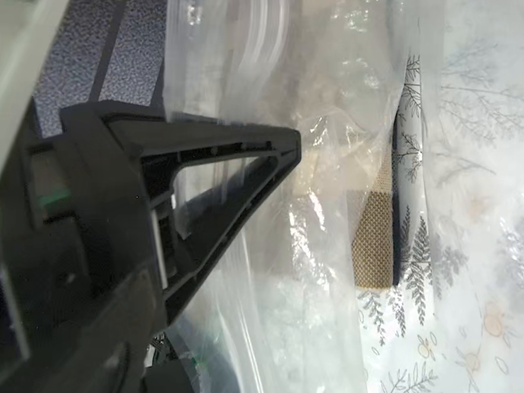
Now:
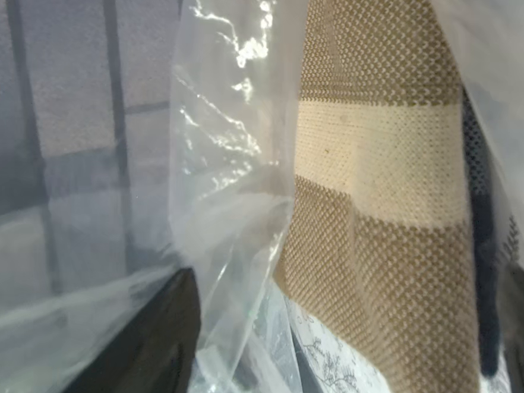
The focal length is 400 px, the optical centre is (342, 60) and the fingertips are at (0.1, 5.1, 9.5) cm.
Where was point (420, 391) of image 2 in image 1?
[369, 266]
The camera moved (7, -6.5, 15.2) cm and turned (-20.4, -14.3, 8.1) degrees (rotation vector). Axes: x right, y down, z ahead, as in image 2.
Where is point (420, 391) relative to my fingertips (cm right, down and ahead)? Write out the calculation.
Match in image 1: (369, 266)
Lens distortion: small
Without the rotation = (369, 266) rotated by (20.4, 14.3, -8.1) degrees = (483, 102)
Parallax in y = 102 − 391 = -289 px
Pixels from centre = 102 − 60 = 42 px
Depth = (focal length × move down − pixels from centre × move ahead) / parallax = (400 × (-6.5) − 42 × 15.2) / (-289) = (-2600 − 638.4) / (-289) = -3238.4 / (-289) = 11.2 cm
Right of the camera ≈ 2.2 cm
Down from the camera ≈ 8.7 cm
Offset = (right, down, depth) − fingertips = (2.2, 8.7, 11.2) − (0.1, 5.1, 9.5) = (2.1, 3.6, 1.7) cm
Would the fingertips close on that exact spot? no
